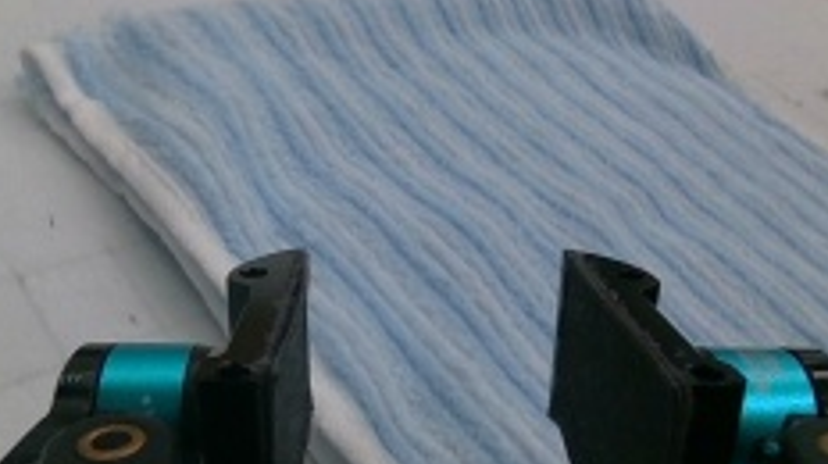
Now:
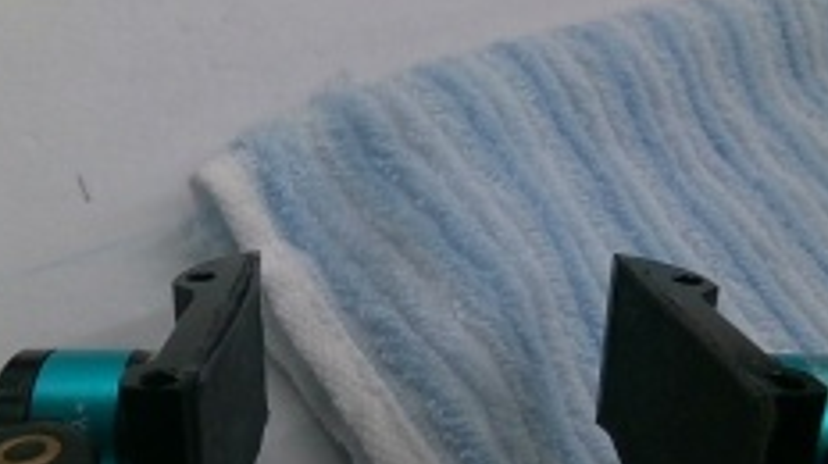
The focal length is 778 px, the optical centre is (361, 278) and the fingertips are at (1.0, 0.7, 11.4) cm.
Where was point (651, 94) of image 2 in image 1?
[339, 30]
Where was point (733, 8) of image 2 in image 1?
out of view
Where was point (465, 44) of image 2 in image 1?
out of view
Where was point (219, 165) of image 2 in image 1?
[42, 47]
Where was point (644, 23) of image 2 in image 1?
out of view
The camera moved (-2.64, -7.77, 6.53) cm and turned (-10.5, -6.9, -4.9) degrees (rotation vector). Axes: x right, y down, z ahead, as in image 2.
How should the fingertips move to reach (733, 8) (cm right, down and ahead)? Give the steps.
In image 1: out of view, so can't triangulate
Depth by eye ~ 17.3 cm
Right of the camera ~ 8.4 cm
Down from the camera ~ -6.1 cm
From the fingertips = (right, down, depth) - fingertips = (8.4, -6.1, 17.3) - (1.0, 0.7, 11.4) = (7.4, -6.8, 5.9) cm
Between the fingers? no
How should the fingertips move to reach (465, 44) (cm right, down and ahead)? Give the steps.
In image 1: out of view, so can't triangulate
Depth by eye ~ 17.0 cm
Right of the camera = (x - centre x) * depth / focal length = (465 - 361) * 17.0 / 778 = 2.3 cm
Down from the camera = (y - centre y) * depth / focal length = (44 - 278) * 17.0 / 778 = -5.1 cm
From the fingertips = (right, down, depth) - fingertips = (2.3, -5.1, 17.0) - (1.0, 0.7, 11.4) = (1.3, -5.8, 5.6) cm
Between the fingers? no
